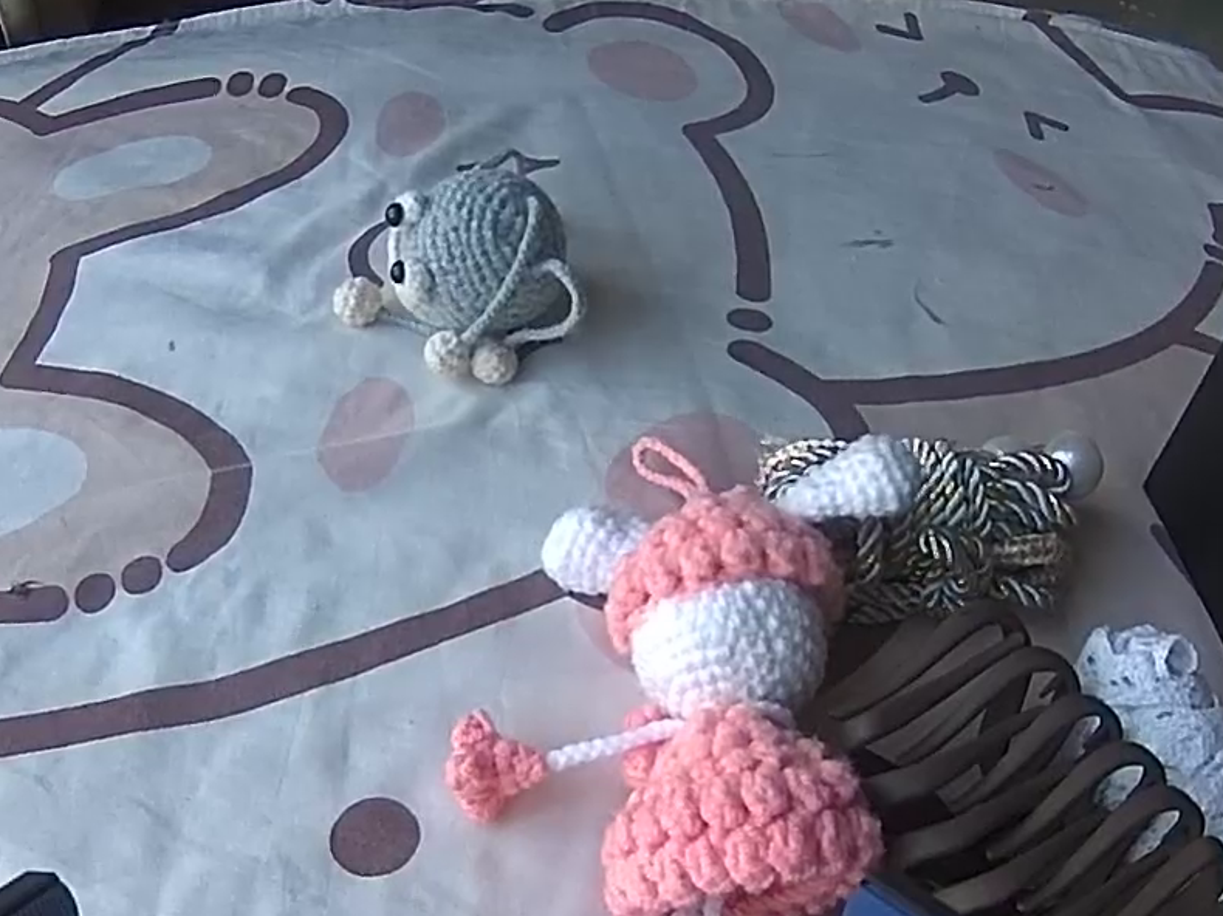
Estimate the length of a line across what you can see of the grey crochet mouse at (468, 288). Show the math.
True size ≈ 6.2 cm
Endpoints: (426, 357), (534, 184)
Size in the image = √((534 - 426)² + (357 - 184)²) = 204 px
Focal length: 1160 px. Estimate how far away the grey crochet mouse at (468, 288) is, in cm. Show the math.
Depth = focal length × true size / size in the image = 1160 × 6.2 / 204 = 35.3 cm
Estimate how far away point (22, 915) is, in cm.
12.0
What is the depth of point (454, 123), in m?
0.433
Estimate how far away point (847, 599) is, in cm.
28.9
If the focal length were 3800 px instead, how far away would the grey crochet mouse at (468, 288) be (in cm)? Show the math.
Depth = focal length × true size / size in the image = 3800 × 6.2 / 204 = 115.5 cm
